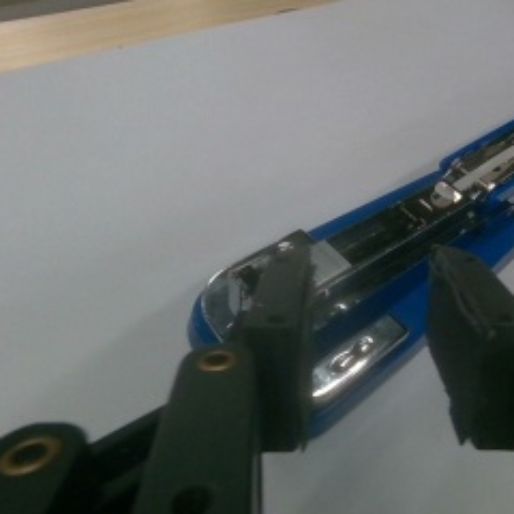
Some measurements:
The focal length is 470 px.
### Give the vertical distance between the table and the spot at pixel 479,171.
Approx. 0.031 m

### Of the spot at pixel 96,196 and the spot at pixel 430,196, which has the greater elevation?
The spot at pixel 430,196

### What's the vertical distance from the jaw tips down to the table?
Approx. 0.044 m

